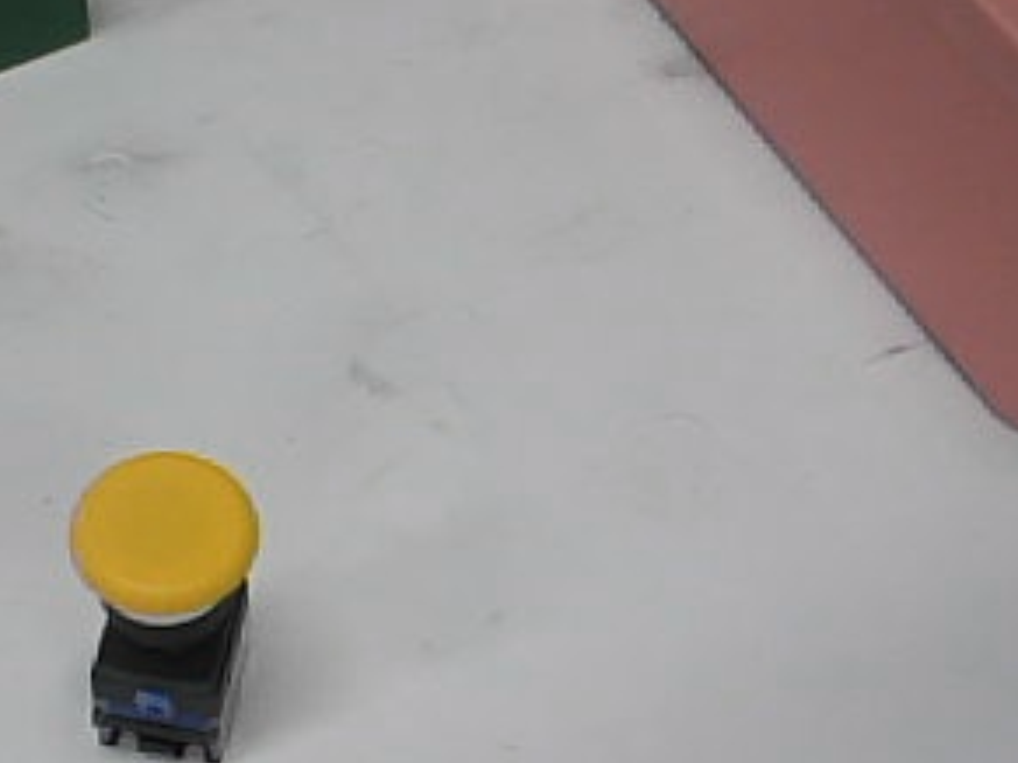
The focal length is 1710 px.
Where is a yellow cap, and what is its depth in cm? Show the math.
Location: (162, 526)
Endpoints: (71, 535), (257, 535)
Apparent span = 257 − 71 = 186 px
Real span ≈ 3.7 cm
Depth = focal length × real span / apparent span = 1710 × 3.7 / 186 = 34.0 cm
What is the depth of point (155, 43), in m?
0.525
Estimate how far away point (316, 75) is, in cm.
52.2
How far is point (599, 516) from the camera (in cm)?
44.2
